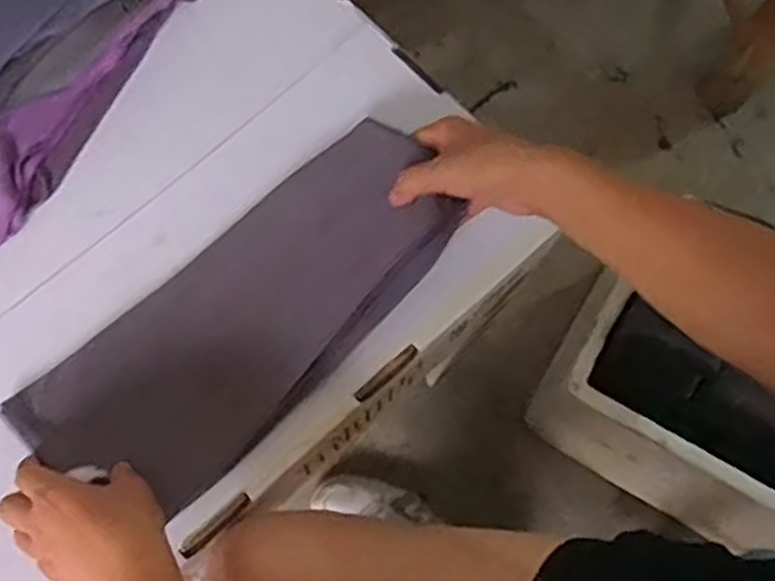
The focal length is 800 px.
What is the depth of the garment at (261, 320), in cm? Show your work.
Opposite edges: (40, 461), (429, 152)
True size ≈ 38.6 cm
Size in the image = √((429 − 40)² + (461 − 152)²) = 497 px
Depth = focal length × true size / size in the image = 800 × 38.6 / 497 = 62.1 cm
